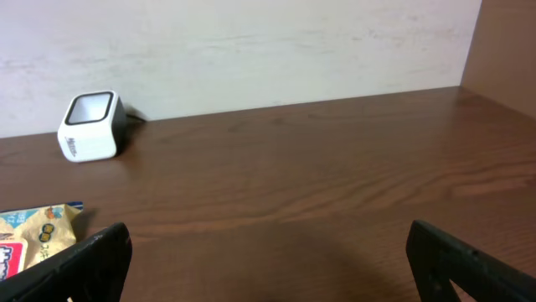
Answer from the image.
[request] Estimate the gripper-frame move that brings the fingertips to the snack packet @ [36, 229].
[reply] left by 23.7 cm, down by 11.8 cm, forward by 14.4 cm
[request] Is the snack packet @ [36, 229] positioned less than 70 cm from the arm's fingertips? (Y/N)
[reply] Y
